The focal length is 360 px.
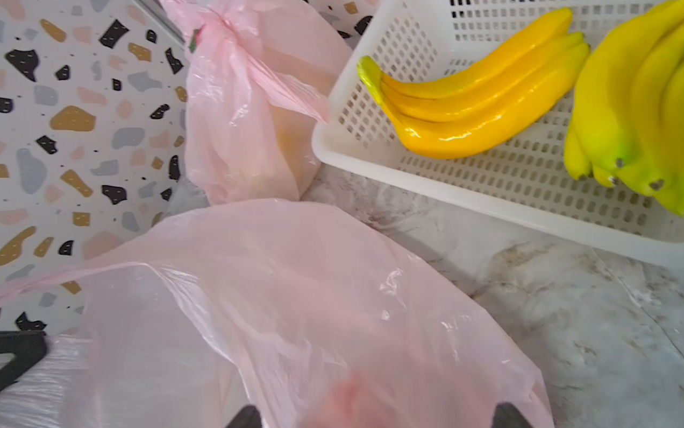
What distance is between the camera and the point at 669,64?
254 mm

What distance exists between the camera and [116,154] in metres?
0.70

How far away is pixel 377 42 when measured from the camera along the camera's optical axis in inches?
16.18

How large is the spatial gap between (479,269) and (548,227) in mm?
124

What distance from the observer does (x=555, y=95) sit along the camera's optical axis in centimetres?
30.8

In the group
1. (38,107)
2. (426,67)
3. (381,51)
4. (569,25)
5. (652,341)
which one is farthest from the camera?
(38,107)

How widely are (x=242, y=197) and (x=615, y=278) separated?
409mm

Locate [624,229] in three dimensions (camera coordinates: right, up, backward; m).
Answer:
(0.241, -0.012, -0.284)

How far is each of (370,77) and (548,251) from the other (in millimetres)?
230

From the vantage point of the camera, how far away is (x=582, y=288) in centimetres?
28.7

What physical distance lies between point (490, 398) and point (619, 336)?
0.371 feet

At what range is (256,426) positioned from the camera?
9.2 cm

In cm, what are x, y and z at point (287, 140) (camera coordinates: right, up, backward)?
(-6.3, 8.3, -44.8)

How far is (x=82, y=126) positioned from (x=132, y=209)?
153 millimetres

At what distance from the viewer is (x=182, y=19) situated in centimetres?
42.2

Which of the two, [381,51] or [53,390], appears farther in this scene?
[381,51]

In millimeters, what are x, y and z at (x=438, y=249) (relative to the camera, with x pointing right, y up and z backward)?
(103, -35, -372)

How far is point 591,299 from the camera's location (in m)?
0.28

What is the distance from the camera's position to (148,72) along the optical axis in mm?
732

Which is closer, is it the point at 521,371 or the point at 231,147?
the point at 521,371

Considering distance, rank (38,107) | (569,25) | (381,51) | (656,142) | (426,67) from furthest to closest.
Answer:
(38,107) > (426,67) > (381,51) > (569,25) > (656,142)

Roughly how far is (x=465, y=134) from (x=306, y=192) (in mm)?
238
